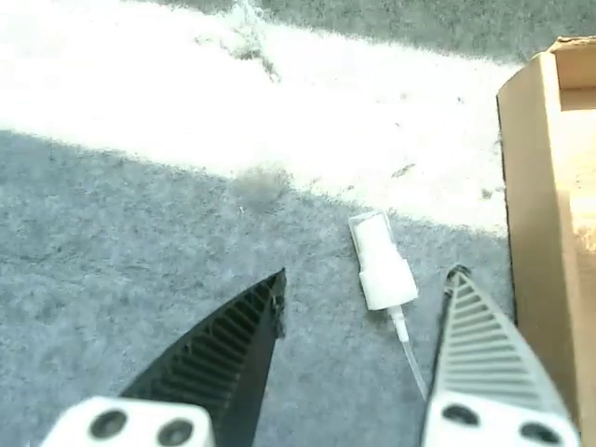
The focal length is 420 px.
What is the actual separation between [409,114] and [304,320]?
11.0cm

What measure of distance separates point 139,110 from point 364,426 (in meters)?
0.182

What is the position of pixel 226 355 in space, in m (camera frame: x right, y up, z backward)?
(-0.016, -0.031, -0.098)

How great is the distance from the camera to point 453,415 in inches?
2.94

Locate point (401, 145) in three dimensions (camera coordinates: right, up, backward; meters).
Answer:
(0.050, 0.037, -0.201)

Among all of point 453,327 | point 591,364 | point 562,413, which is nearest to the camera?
point 562,413

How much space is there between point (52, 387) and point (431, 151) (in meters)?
0.208

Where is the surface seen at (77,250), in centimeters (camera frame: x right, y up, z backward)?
(-10.3, -1.2, -19.7)

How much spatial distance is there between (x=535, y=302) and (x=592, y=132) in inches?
3.52

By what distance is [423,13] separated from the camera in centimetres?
20.6

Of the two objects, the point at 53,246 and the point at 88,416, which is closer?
the point at 88,416

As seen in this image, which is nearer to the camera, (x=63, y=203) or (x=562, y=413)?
(x=562, y=413)

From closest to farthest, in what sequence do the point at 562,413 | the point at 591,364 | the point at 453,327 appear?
the point at 562,413 < the point at 453,327 < the point at 591,364

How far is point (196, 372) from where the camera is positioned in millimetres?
91

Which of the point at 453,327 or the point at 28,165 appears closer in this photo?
the point at 453,327

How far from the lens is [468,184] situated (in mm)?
200

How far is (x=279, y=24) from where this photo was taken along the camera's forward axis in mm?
206

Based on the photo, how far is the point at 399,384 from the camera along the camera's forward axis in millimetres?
194

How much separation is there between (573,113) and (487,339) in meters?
0.158

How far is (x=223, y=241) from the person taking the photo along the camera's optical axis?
198mm

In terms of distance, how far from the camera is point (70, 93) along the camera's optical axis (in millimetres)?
203

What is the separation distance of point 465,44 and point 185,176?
0.150 metres

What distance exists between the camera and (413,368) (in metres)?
0.195
